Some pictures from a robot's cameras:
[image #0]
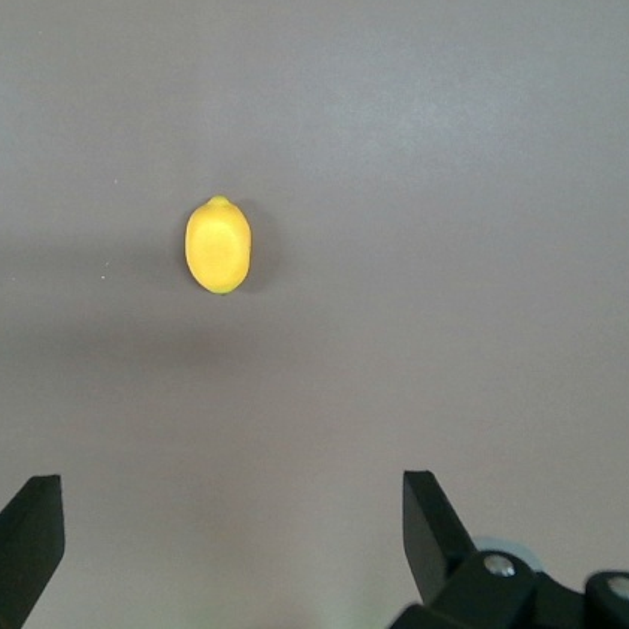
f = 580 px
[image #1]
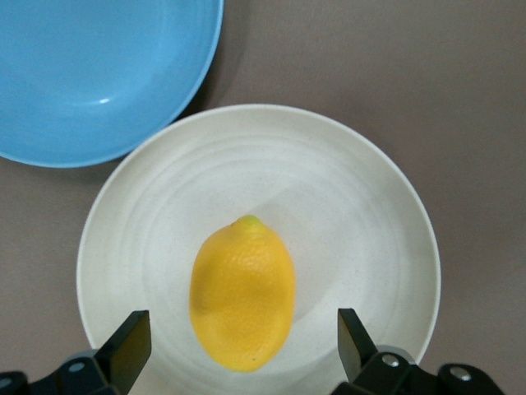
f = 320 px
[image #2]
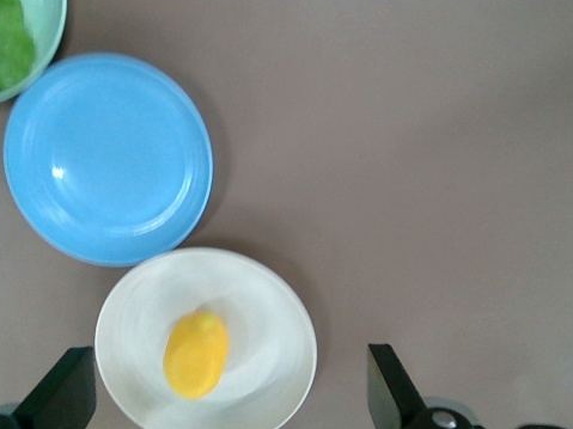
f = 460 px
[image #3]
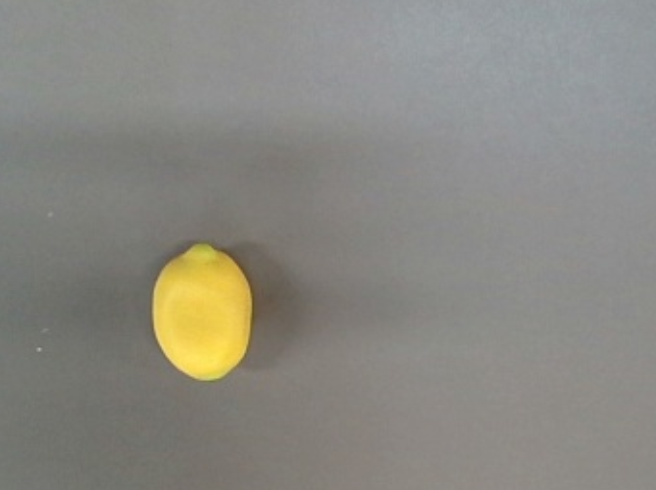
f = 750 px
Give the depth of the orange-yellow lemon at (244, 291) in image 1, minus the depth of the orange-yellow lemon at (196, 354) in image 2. -26.1cm
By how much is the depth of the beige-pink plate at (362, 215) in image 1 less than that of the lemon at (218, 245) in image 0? 31.4cm
